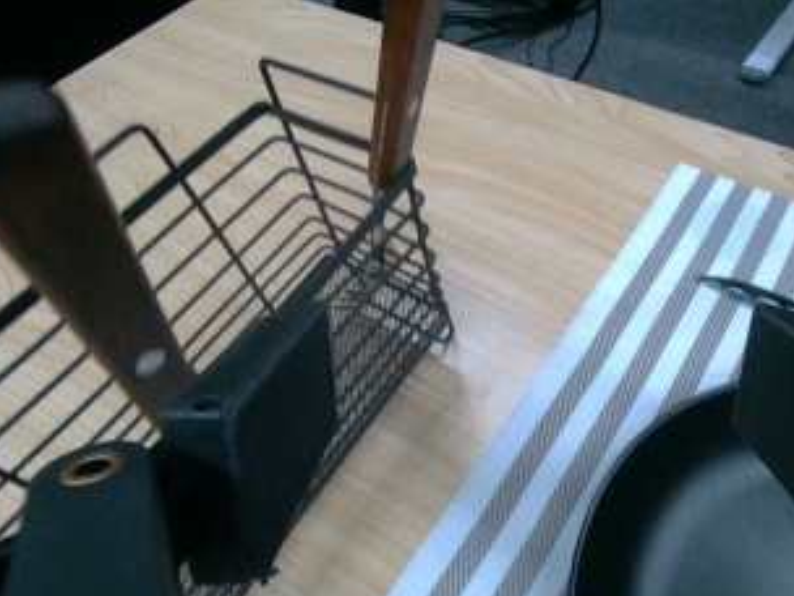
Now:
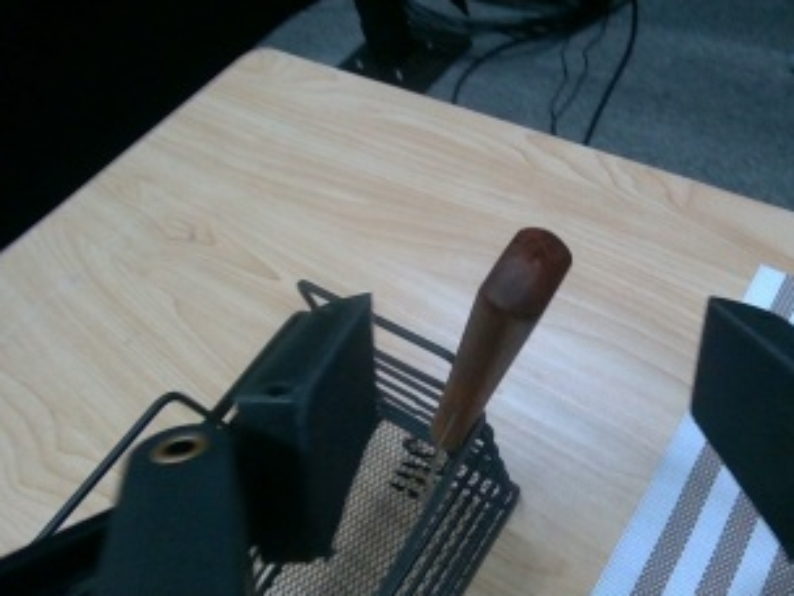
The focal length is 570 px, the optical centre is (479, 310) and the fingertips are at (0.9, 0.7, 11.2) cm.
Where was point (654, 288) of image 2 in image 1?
[585, 179]
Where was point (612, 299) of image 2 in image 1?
[548, 187]
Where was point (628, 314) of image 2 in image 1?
[562, 199]
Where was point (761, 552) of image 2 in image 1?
[663, 376]
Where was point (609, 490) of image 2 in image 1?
[535, 331]
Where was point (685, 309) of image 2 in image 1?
[611, 195]
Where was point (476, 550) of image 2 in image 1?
[404, 371]
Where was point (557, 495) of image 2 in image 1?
[488, 336]
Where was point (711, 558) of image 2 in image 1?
[620, 381]
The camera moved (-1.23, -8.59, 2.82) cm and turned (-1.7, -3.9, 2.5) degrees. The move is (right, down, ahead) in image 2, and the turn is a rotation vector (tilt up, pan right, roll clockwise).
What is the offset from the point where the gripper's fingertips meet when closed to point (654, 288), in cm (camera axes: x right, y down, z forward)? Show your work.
Match in image 1: (585, 179)
Lens distortion: small
Without the rotation = (585, 179) rotated by (1.7, 3.9, -2.5) degrees = (620, 153)
Shift in y = 153 - 288 = -135 px
Pixels from centre = 153 - 310 = -157 px
Depth = (focal length * move down - pixels from centre * move ahead) / shift = (570 * (-8.59) - (-157) * 2.82) / (-135) = (-4896.3 - (-442.74)) / (-135) = -4453.56 / (-135) = 33.0 cm
Right of the camera = (x - centre x) * depth / focal length = (654 - 479) * 33.0 / 570 = 10.1 cm
Down from the camera = (y - centre y) * depth / focal length = (288 - 310) * 33.0 / 570 = -1.3 cm
From the fingertips = (right, down, depth) - fingertips = (10.1, -1.3, 33.0) - (0.9, 0.7, 11.2) = (9.2, -2.0, 21.8) cm
Is that point where the fingertips would close? no
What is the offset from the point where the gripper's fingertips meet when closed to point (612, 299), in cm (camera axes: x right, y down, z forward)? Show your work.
Match in image 1: (548, 187)
Lens distortion: small
Without the rotation = (548, 187) rotated by (1.7, 3.9, -2.5) degrees = (582, 164)
Shift in y = 164 - 299 = -135 px
Pixels from centre = 164 - 310 = -146 px
Depth = (focal length * move down - pixels from centre * move ahead) / shift = (570 * (-8.59) - (-146) * 2.82) / (-135) = (-4896.3 - (-411.72)) / (-135) = -4484.58 / (-135) = 33.2 cm
Right of the camera = (x - centre x) * depth / focal length = (612 - 479) * 33.2 / 570 = 7.7 cm
Down from the camera = (y - centre y) * depth / focal length = (299 - 310) * 33.2 / 570 = -0.6 cm
From the fingertips = (right, down, depth) - fingertips = (7.7, -0.6, 33.2) - (0.9, 0.7, 11.2) = (6.8, -1.3, 22.0) cm
Is that point where the fingertips would close? no
